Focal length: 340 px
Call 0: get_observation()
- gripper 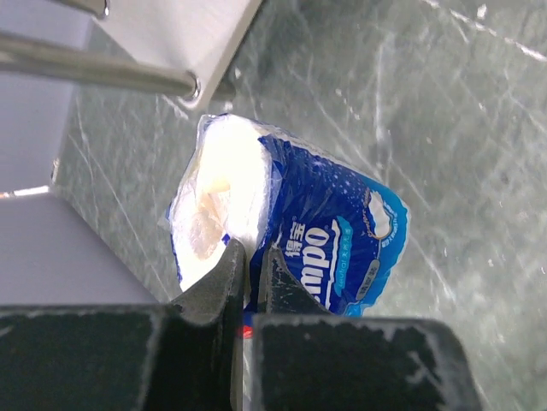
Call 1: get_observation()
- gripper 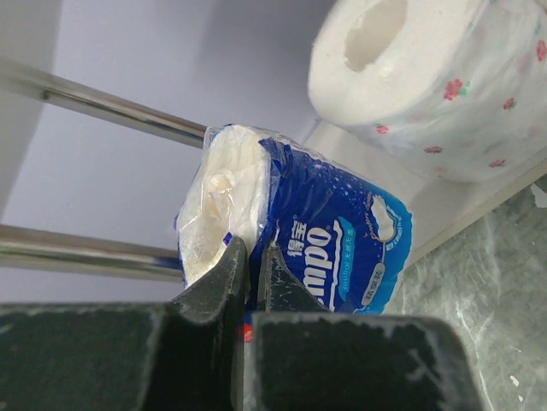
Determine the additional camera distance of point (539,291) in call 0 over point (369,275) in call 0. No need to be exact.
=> 10 cm
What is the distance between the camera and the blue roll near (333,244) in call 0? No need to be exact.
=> 16 cm
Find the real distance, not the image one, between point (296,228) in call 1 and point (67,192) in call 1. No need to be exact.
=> 50 cm
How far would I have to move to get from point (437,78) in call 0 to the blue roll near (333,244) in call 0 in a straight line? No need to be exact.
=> 21 cm
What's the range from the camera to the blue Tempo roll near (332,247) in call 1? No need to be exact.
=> 16 cm
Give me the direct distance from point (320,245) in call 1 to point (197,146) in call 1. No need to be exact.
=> 23 cm
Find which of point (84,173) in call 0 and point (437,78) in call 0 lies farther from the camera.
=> point (84,173) in call 0
